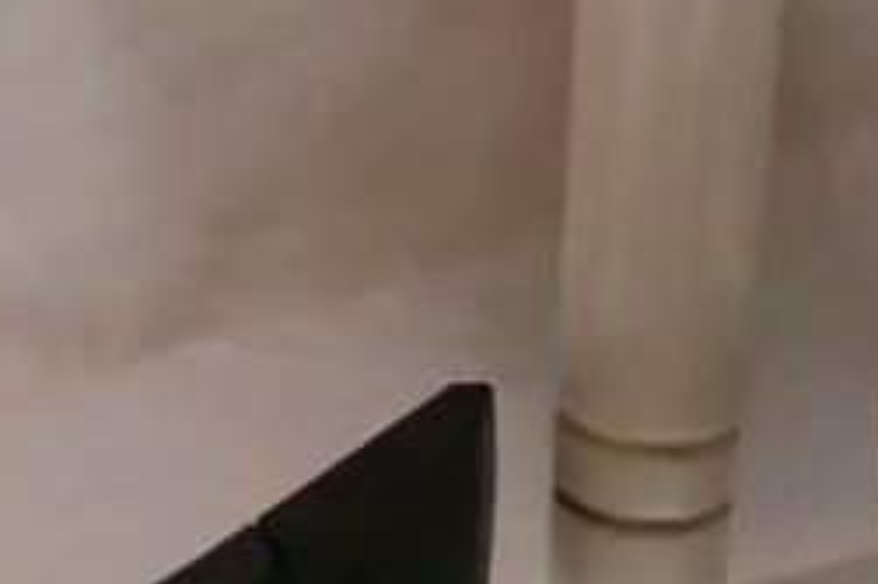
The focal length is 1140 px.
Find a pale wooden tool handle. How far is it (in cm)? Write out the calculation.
Pixel: (676, 201)
Endpoints: (569, 149), (771, 160)
Apparent span = √((771 - 569)² + (160 - 149)²) = 202 px
Physical span ≈ 1.7 cm
Depth = focal length · physical span / apparent span = 1140 · 1.7 / 202 = 9.6 cm
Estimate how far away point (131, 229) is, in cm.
11.7
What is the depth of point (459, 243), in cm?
11.6
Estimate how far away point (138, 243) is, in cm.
11.7
